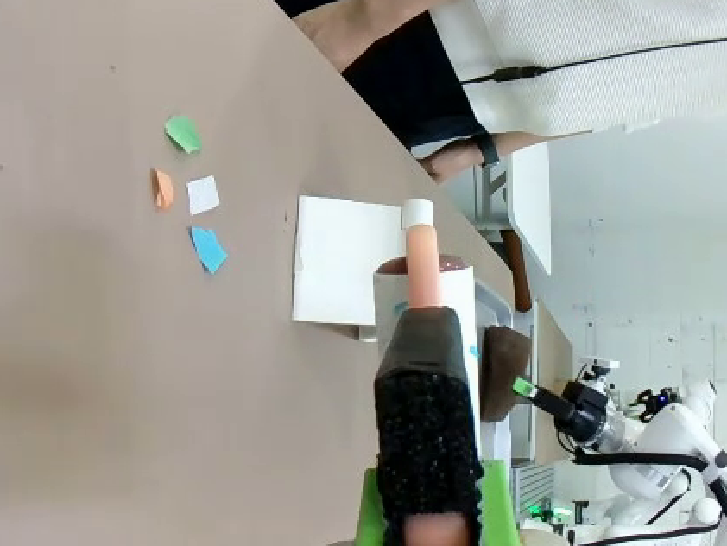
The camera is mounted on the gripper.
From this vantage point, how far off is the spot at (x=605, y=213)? roughly 4.290 m
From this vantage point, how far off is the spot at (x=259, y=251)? roughly 0.449 m
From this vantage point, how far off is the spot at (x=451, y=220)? roughly 0.889 m
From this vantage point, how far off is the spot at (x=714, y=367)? roughly 3.711 m
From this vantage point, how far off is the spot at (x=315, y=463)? roughly 0.497 m
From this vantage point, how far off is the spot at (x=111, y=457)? roughly 0.303 m
